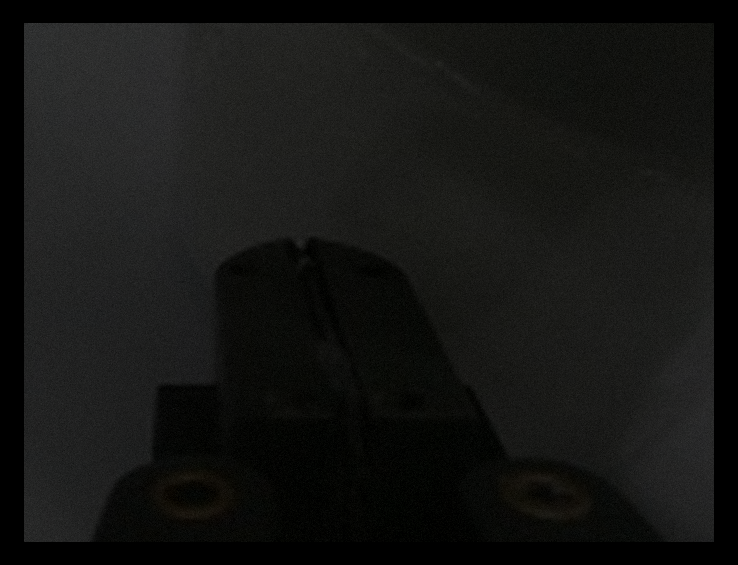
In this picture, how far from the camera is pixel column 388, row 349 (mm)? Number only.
86
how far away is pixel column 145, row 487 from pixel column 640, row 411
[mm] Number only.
85
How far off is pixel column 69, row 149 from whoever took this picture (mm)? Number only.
156
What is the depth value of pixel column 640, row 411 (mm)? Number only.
140
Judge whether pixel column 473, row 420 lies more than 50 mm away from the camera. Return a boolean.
true
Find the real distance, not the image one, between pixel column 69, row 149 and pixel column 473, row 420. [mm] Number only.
100
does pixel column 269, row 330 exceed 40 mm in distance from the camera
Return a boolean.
true
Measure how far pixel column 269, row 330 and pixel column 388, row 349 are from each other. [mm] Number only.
11
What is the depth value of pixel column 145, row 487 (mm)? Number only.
71
